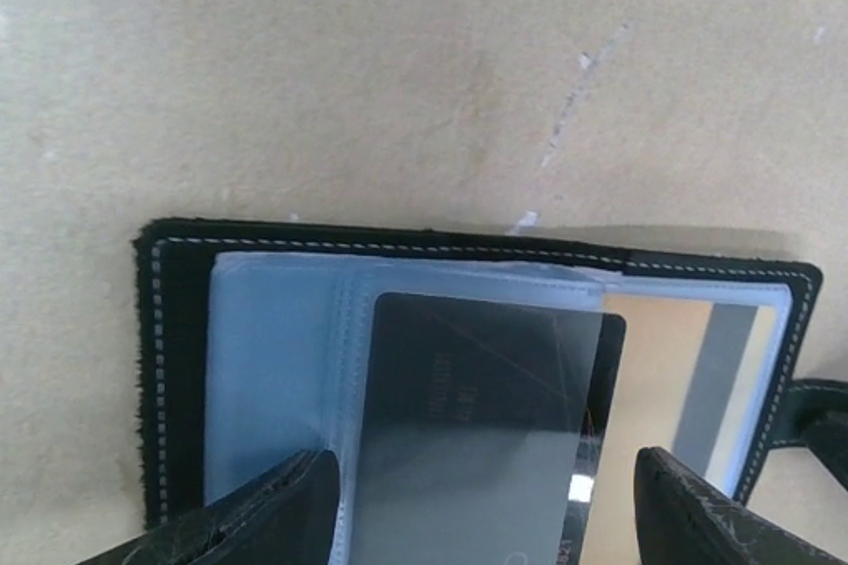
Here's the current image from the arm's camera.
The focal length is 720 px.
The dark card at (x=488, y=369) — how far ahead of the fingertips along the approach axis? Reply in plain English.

The remaining forward travel before the fingers are even with the dark card at (x=488, y=369) is 0.016 metres.

